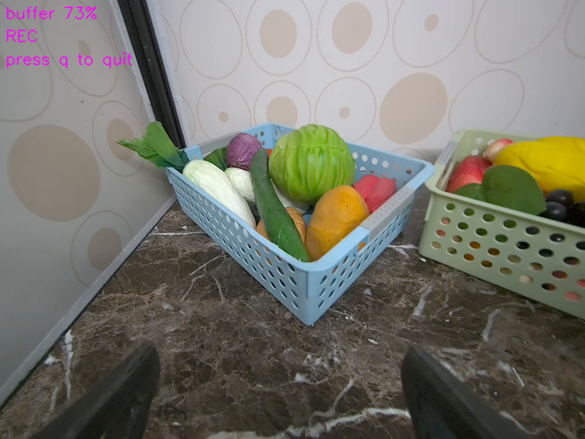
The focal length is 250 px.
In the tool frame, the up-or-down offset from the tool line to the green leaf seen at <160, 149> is 21mm up.
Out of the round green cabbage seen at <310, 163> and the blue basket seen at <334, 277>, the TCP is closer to the blue basket.
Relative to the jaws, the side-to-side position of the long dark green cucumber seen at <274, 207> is 2mm left.
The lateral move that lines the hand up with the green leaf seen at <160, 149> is 152mm left.
